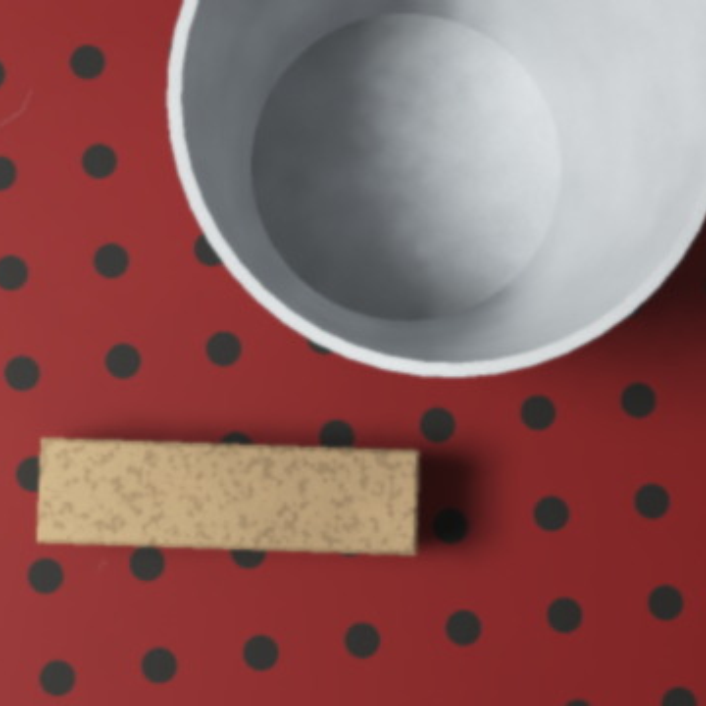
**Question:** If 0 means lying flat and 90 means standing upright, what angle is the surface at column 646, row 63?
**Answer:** 80°

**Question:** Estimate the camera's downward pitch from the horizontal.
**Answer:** 85°

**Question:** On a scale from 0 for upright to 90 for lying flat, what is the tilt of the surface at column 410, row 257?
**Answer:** 90°

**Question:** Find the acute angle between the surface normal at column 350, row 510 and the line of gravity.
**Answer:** 0°

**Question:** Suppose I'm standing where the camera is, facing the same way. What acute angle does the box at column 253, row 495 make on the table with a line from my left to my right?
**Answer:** 2°

